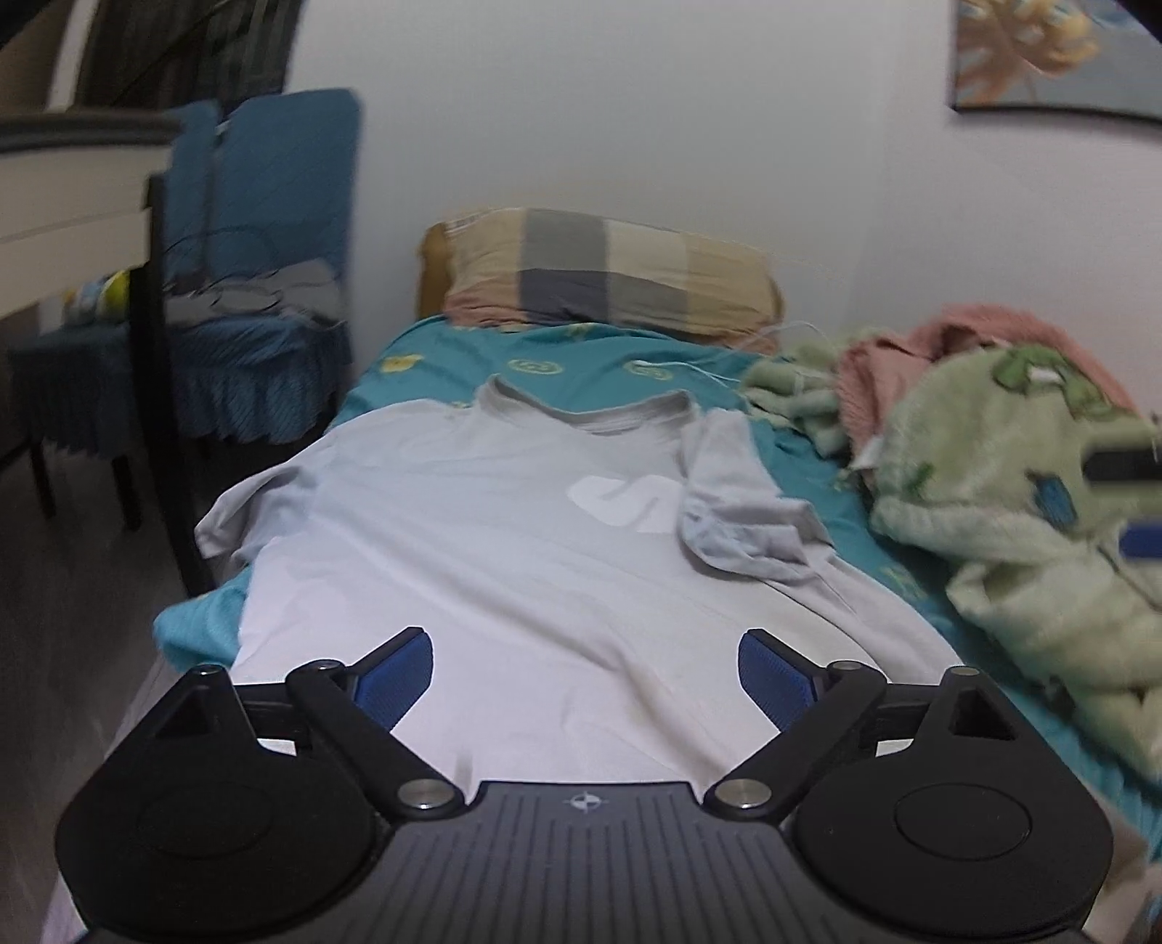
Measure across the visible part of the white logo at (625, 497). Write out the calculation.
Actual size ≈ 8.5 cm
Opposite edges: (575, 483), (677, 513)
Apparent size = √((677 − 575)² + (513 − 483)²) = 106 px
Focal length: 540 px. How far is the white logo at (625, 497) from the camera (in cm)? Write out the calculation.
Distance = focal length × actual size ÷ apparent size = 540 × 8.5 ÷ 106 = 43.3 cm
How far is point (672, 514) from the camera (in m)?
0.404
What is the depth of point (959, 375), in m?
0.453
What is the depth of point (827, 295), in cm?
129.7
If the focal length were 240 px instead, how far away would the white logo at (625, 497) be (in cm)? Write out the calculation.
Distance = focal length × actual size ÷ apparent size = 240 × 8.5 ÷ 106 = 19.2 cm
